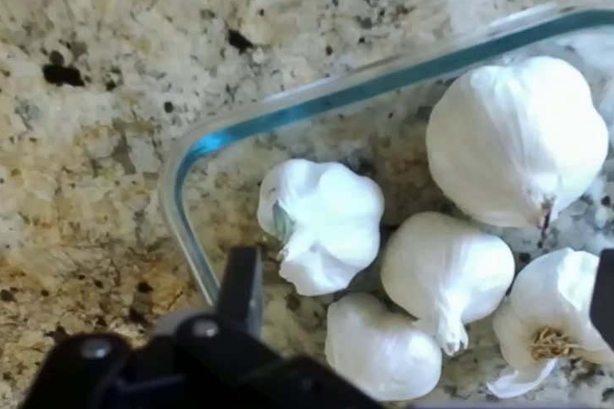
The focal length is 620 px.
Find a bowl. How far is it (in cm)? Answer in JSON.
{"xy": [350, 121], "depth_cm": 24.5}
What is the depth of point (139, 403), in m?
0.11
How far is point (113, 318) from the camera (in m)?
0.30
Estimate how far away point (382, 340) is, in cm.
24.1
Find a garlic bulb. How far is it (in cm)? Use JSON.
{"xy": [447, 261], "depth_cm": 22.4}
